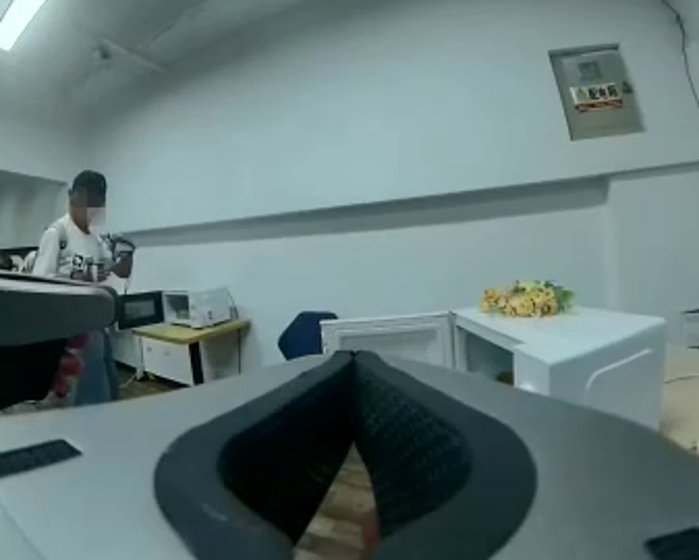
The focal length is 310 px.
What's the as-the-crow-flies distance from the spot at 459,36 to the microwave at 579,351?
The distance is about 1.890 meters.
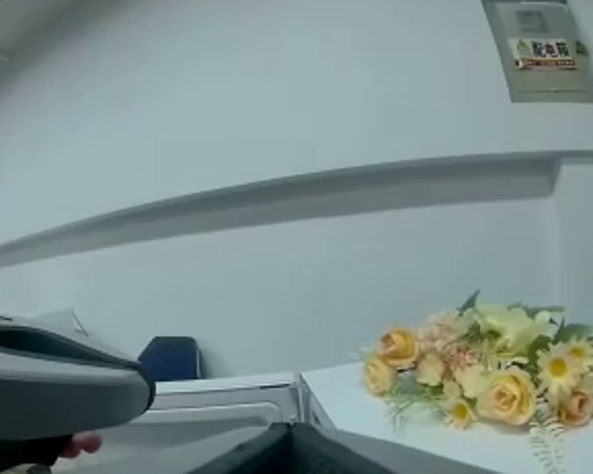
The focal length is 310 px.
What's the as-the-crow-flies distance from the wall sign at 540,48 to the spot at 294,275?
The distance is about 1.466 meters.
